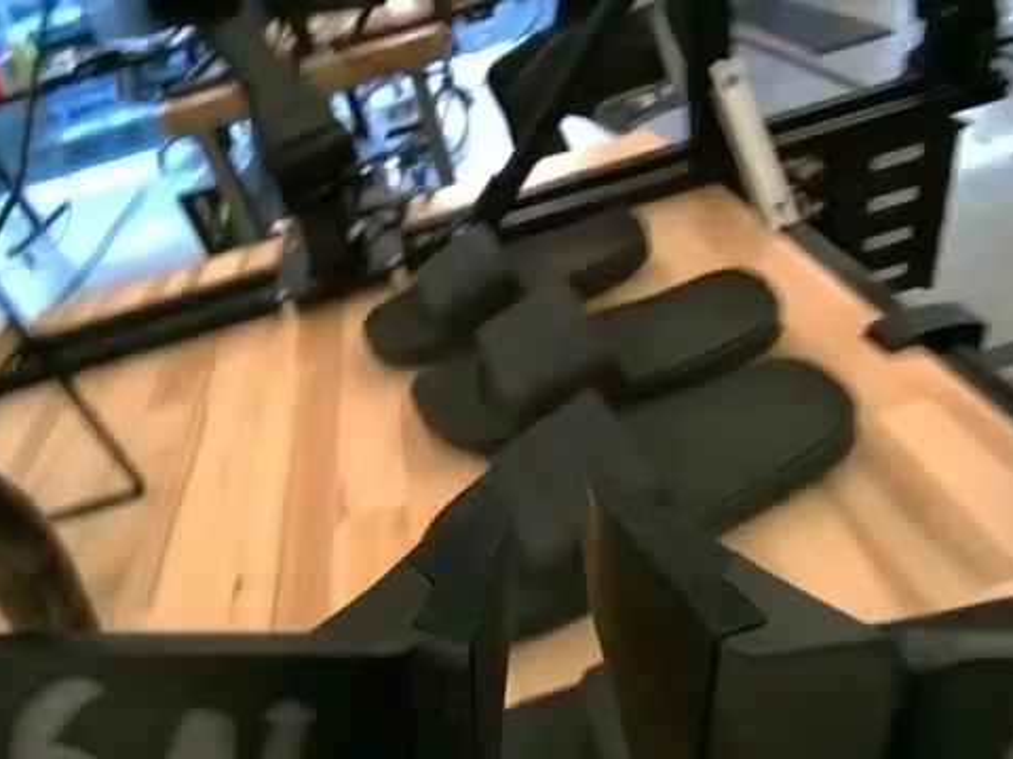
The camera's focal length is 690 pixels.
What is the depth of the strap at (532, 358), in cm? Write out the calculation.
Real size: about 7.3 cm
Edges: (486, 387), (588, 323)
Size in the image = sqrt((588 - 486)^2 + (387 - 323)^2) = 120 px
Distance from the camera = focal length * real size / size in the image = 690 * 7.3 / 120 = 42.0 cm
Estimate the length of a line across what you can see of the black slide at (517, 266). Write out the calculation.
Real size: about 23.8 cm
Edges: (366, 330), (635, 218)
Size in the image = sqrt((635 - 366)^2 + (330 - 218)^2) = 291 px
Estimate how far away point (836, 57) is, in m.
2.83
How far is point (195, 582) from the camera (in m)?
0.40
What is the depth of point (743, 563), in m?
0.07
